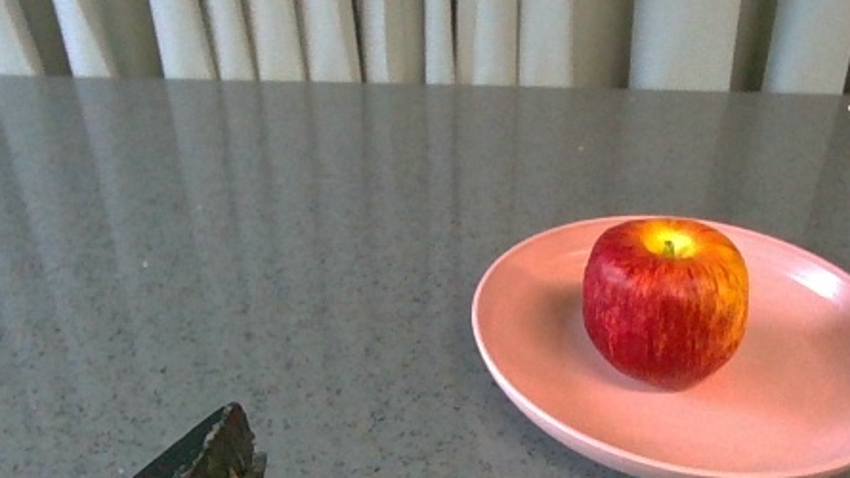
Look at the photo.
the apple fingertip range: 21 cm
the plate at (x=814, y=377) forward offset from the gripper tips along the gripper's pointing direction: 19 cm
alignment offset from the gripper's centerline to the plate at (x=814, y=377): 14 cm to the right / 15 cm down
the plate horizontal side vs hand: Right
